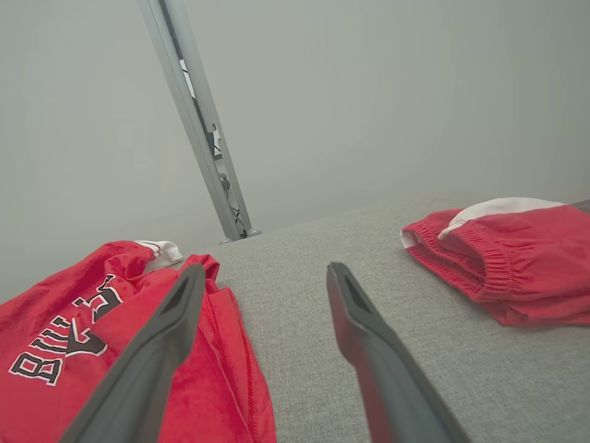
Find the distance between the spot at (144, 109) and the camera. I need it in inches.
23.8 in
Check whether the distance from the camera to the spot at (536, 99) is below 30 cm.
no
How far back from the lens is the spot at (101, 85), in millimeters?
570 mm
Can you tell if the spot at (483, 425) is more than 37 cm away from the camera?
no
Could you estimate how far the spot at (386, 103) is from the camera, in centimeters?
69.9 cm
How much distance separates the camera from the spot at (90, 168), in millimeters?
621 mm
